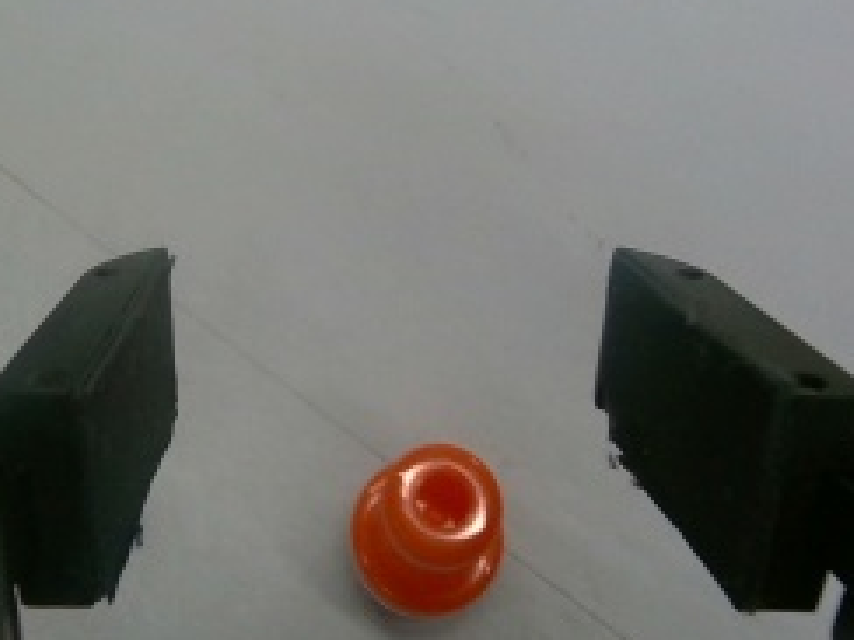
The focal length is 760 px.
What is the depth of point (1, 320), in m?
0.17
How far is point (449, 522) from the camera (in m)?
0.13
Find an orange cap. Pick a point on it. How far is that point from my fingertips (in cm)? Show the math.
Where the fingertips would meet: at (380, 319), depth ≈ 11.2 cm
Orange cap: at (428, 515), depth ≈ 12.7 cm
Ahead = object depth - fingertip depth = 12.7 - 11.2 = 1.5 cm
Right of the fingertips ≈ 0.9 cm
Down from the fingertips ≈ 3.4 cm
Straight-line distance = sqrt(ahead^2 + right^2 + down^2) = sqrt(1.5^2 + 0.9^2 + 3.4^2) = 3.8 cm
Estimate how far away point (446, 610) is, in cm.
12.7
